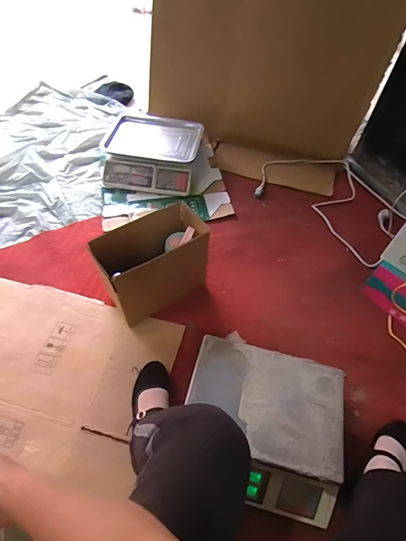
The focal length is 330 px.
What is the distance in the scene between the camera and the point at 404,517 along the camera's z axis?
1.294ft

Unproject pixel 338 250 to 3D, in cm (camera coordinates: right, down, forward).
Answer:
(47.0, -6.9, 112.7)

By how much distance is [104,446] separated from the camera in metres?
0.732

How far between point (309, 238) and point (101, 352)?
78.4 centimetres

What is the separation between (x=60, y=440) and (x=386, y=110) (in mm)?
1526

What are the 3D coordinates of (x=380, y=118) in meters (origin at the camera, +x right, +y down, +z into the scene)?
(0.694, -0.597, 1.277)

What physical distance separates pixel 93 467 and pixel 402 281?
0.897 m

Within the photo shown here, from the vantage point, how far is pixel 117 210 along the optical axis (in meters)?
1.199

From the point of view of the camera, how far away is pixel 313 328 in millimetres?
927

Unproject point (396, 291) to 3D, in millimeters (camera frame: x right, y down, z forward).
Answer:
(532, 57, 897)

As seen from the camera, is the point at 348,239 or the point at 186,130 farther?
the point at 186,130

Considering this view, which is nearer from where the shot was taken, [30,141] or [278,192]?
[278,192]

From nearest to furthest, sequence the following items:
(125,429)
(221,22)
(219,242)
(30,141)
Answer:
(125,429), (219,242), (221,22), (30,141)

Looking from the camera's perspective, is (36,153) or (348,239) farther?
(36,153)

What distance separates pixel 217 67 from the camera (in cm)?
134.4

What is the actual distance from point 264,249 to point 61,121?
1.133 meters

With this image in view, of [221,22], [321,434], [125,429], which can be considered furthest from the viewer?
[221,22]

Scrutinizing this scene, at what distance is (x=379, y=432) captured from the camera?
2.538ft

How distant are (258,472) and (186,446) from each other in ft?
1.166

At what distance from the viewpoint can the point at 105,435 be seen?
2.434ft

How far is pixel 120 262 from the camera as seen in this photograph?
856mm

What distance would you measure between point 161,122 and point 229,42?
0.404 meters

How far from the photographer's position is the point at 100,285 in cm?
97.7
